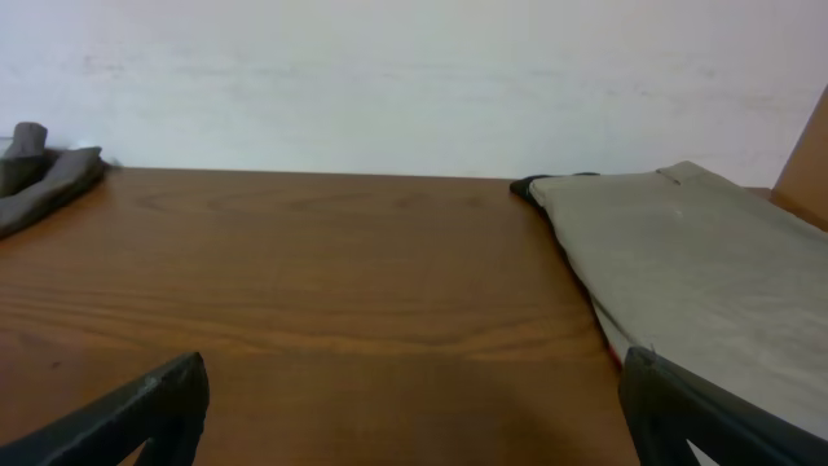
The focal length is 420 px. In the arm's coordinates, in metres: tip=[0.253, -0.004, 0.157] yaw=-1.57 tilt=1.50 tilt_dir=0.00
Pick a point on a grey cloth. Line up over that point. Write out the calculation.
Grey cloth: pixel (700, 264)
Where the gripper would land: below the image
Offset right in the image ~ 0.246 m
Offset up in the image ~ 0.232 m
Image right, in the arm's axes = (cos(yaw), sin(yaw)) = (cos(-1.57), sin(-1.57)) = (0.001, -1.000)
Image up, in the arm's axes = (-sin(yaw), cos(yaw)) = (1.000, 0.001)
Move = offset right * image right + offset up * image up = 0.246 * (0.001, -1.000) + 0.232 * (1.000, 0.001) = (0.232, -0.246) m
New position = tip + move = (0.253, -0.004) + (0.232, -0.246) = (0.485, -0.250) m
Length of the move = sqrt(0.232**2 + (-0.246)**2) = 0.338 m
Lined up to begin with (within 0.02 m)? 0.338 >= 0.02, so no
